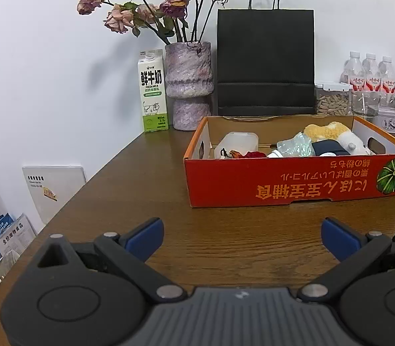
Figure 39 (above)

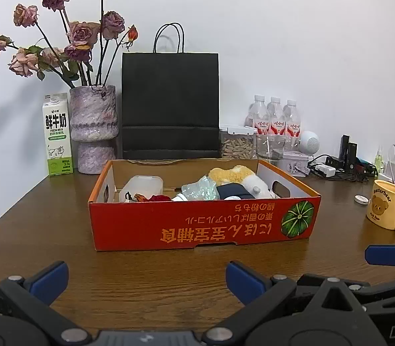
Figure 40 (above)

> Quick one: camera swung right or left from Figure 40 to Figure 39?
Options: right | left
left
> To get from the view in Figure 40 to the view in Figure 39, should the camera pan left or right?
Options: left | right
left
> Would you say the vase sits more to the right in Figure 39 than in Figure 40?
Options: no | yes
yes
